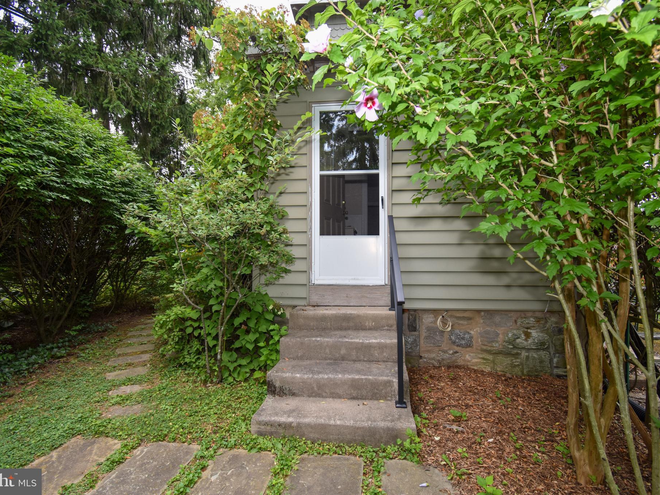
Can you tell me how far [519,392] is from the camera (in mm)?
2535

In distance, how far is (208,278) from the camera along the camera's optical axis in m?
2.83

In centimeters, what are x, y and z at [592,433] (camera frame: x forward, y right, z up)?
(163, 128, -90)

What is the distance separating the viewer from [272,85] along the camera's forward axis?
3.04 meters

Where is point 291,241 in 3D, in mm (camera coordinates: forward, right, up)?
(2985, -345, 55)

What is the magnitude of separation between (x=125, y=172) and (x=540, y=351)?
388 centimetres

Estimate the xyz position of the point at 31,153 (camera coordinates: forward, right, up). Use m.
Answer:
(2.84, -2.50, 0.79)

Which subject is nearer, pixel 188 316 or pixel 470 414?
pixel 470 414

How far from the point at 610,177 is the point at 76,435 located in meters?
3.21

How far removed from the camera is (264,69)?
117 inches

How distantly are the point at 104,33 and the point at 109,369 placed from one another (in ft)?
24.8

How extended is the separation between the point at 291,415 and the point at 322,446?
260 mm

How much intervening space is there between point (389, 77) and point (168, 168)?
863 cm

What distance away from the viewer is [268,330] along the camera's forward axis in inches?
111

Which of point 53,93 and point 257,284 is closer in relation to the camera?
point 257,284

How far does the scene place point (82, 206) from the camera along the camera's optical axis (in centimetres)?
376

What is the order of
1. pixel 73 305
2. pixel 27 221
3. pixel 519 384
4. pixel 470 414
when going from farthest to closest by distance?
pixel 73 305
pixel 27 221
pixel 519 384
pixel 470 414

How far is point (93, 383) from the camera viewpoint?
9.46 ft

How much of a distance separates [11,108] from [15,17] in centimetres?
630

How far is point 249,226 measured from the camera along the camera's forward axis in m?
2.74

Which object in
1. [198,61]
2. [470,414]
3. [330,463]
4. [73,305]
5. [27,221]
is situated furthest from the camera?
[198,61]

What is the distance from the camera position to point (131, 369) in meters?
3.20

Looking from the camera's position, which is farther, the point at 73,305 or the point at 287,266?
the point at 73,305
